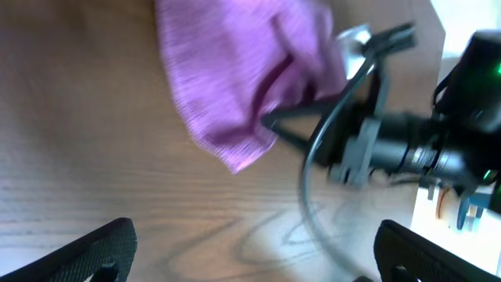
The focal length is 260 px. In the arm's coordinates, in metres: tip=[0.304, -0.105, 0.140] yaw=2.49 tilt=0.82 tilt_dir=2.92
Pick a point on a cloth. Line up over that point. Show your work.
Cloth: at (249, 50)
Spot straight below the gripper: (119, 162)
Gap right in the image ≈ 0.130 m
Gap up in the image ≈ 0.104 m
Image right, in the arm's axes = (cos(yaw), sin(yaw)) = (cos(2.49), sin(2.49)) = (-0.795, 0.606)
Image up, in the arm's axes = (-sin(yaw), cos(yaw)) = (-0.606, -0.795)
Move = gap right × image right + gap up × image up = 0.130 × (-0.795, 0.606) + 0.104 × (-0.606, -0.795) = (-0.166, -0.004) m
New position = tip + move = (0.304, -0.105) + (-0.166, -0.004) = (0.138, -0.109) m
Distance to move = √((-0.166)² + (-0.004)²) = 0.166 m
Lined up already (within 0.02 m)? 0.166 ≥ 0.02, so no
